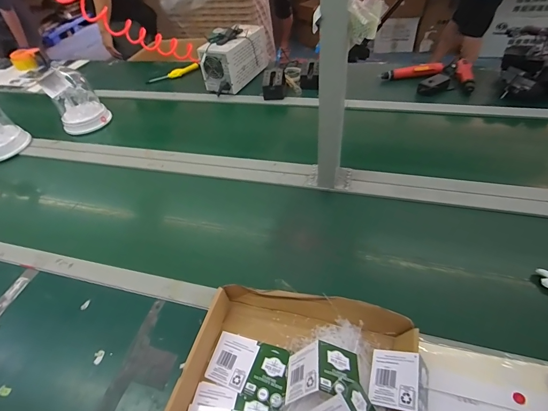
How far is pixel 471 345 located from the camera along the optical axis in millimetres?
481

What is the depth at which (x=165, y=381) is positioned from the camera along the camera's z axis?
0.48 metres

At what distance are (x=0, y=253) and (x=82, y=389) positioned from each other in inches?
17.21

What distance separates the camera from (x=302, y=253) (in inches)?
29.17

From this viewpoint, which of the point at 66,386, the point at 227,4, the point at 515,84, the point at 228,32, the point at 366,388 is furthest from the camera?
the point at 227,4

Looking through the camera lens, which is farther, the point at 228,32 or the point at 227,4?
the point at 227,4

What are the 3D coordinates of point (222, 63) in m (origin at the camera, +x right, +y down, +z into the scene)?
(-0.171, -0.473, 1.034)

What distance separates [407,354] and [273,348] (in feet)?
0.64

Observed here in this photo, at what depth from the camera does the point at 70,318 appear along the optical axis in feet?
1.88

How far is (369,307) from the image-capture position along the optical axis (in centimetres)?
47.1

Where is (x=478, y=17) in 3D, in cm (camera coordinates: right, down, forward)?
(140.5, -129.1, 212.4)

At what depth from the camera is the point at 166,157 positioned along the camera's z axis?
0.90 meters

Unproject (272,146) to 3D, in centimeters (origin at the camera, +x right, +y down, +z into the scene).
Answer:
(-0.5, -20.8, 109.8)

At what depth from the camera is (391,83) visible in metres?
1.07

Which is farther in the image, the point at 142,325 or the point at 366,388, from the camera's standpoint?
the point at 142,325

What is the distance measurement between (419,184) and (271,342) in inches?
19.66

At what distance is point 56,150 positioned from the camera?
1.02m

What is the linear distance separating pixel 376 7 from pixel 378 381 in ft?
1.84

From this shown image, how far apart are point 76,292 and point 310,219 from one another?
0.51 meters

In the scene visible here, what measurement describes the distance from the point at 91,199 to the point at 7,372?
66.6cm

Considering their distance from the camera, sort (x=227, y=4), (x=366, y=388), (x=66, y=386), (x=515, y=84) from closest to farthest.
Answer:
1. (x=366, y=388)
2. (x=66, y=386)
3. (x=515, y=84)
4. (x=227, y=4)

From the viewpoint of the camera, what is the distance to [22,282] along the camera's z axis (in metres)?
0.64

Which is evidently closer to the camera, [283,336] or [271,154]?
[283,336]
